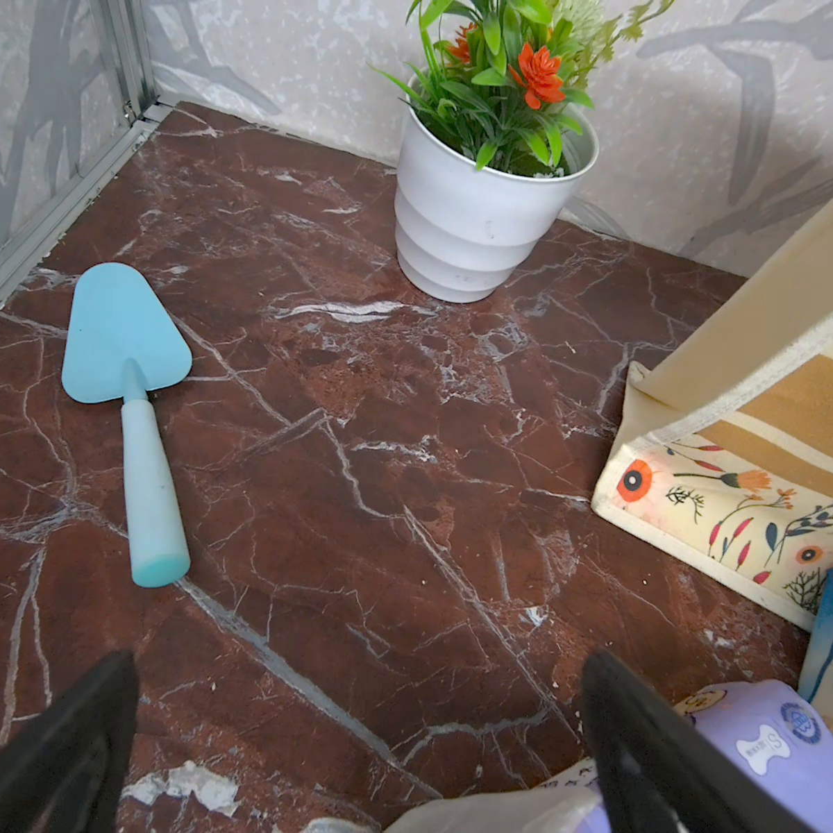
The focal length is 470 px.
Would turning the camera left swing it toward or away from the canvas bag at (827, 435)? Away from.
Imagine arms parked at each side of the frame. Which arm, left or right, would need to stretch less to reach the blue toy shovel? Left.
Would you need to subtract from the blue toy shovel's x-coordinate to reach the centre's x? No.
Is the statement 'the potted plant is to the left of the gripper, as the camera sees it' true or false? False.
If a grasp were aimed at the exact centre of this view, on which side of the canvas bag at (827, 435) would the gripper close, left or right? Left.
